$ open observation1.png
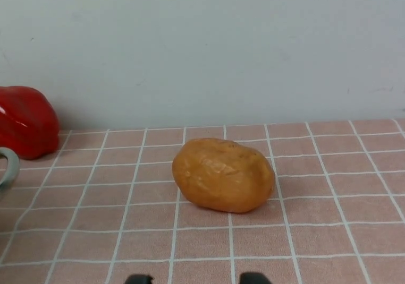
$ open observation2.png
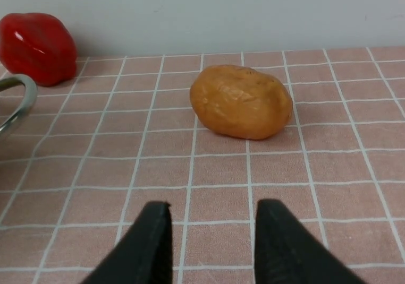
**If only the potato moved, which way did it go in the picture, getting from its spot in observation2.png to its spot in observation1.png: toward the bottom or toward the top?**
toward the bottom

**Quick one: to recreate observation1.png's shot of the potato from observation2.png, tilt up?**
yes

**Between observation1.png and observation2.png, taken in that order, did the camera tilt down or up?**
down

